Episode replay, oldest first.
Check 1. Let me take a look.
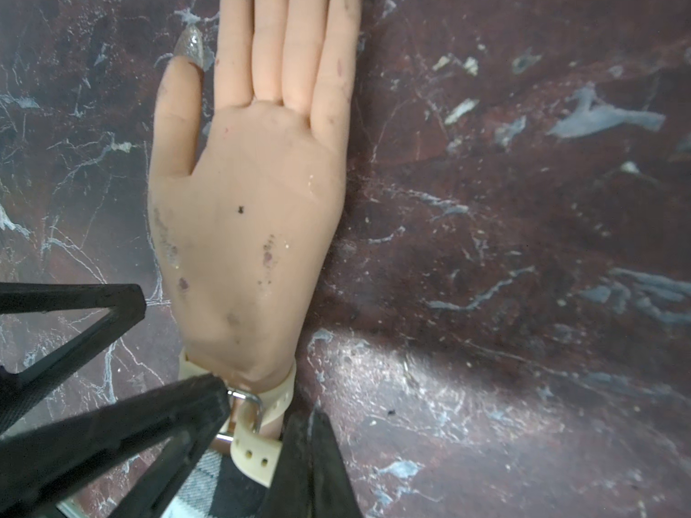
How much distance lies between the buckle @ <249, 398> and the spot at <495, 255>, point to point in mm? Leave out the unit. 103
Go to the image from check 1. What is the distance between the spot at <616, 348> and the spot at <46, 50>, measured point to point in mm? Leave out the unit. 361
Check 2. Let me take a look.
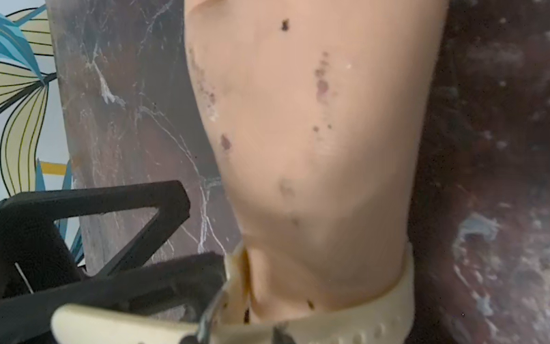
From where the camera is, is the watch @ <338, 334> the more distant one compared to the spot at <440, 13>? Yes
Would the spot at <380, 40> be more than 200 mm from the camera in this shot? No
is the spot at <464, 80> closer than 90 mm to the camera No
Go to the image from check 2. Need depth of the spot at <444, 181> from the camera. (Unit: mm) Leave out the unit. 132
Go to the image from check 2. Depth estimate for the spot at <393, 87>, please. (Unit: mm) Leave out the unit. 101
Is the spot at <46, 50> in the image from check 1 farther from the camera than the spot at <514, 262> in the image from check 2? Yes
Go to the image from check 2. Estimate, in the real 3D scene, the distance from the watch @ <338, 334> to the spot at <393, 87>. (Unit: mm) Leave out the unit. 57
